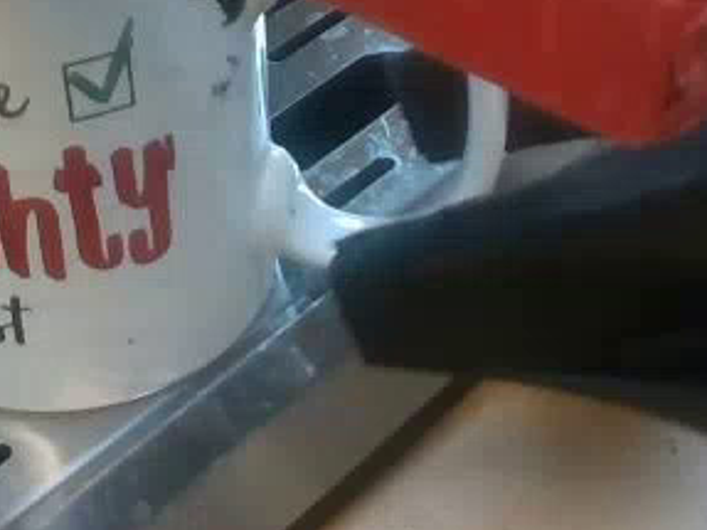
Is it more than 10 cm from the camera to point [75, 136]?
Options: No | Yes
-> Yes
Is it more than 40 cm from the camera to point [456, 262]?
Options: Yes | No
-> No
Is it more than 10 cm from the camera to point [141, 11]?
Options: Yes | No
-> Yes
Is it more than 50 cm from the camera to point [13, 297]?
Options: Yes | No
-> No
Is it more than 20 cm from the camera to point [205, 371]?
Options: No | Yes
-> Yes
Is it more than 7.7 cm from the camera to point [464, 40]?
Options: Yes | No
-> Yes
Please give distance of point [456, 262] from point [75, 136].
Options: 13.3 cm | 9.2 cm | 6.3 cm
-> 6.3 cm
